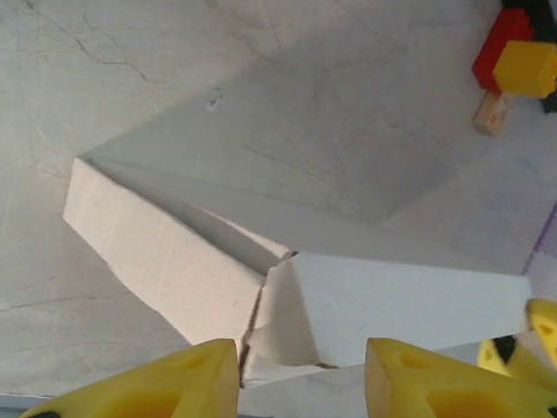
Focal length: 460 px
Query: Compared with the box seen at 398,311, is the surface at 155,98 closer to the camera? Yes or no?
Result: No.
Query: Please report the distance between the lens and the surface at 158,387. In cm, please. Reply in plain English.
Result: The surface at 158,387 sits 7.3 centimetres from the camera.
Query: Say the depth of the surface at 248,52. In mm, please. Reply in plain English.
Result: From where the picture was taken, the surface at 248,52 is about 234 millimetres away.
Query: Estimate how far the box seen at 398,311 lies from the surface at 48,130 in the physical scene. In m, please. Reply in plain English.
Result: The segment joining the surface at 48,130 and the box seen at 398,311 has a length of 0.151 metres.
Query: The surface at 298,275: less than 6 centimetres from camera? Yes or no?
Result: No.
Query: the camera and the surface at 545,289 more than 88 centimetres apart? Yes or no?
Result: No.
